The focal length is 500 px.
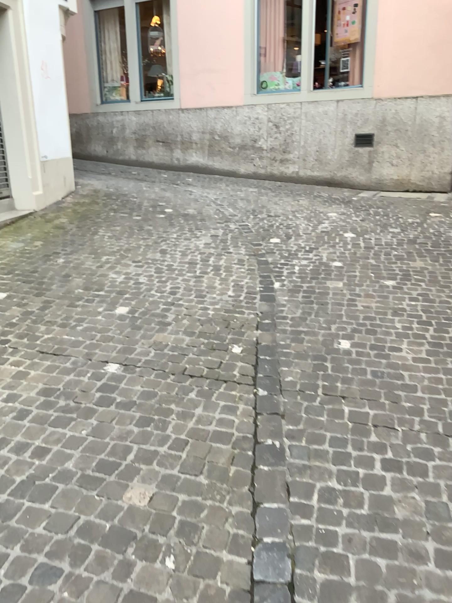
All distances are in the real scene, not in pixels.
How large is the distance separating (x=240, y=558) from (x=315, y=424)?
0.80m

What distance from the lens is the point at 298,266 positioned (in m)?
4.35

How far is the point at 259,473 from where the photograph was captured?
2.06 m

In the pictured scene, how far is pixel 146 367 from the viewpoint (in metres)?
2.82

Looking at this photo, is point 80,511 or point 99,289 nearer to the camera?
point 80,511

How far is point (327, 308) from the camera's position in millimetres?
3562

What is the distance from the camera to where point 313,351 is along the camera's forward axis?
2996mm

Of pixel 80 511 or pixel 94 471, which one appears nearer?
pixel 80 511

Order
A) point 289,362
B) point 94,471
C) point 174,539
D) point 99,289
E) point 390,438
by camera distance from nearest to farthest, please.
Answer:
point 174,539 → point 94,471 → point 390,438 → point 289,362 → point 99,289

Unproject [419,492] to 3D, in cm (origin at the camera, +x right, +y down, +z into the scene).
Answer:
(74, 75, 192)

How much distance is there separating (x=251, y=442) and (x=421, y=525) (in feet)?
2.45

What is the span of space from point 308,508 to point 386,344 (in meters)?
1.44

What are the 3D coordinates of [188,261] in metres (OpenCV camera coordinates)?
(-0.33, -0.30, 4.48)

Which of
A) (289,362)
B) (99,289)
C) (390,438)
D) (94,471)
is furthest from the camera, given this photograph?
(99,289)

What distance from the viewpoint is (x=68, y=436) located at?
2.25m

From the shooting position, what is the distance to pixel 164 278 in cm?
411

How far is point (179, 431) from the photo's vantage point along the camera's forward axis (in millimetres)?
2301

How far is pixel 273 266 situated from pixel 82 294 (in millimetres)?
1612

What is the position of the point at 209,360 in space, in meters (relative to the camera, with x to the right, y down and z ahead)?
(-0.09, 0.38, 2.91)

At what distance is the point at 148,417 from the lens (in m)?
2.40

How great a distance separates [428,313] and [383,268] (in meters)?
0.88

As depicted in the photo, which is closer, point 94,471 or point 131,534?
point 131,534

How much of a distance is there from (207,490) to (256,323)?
154 cm
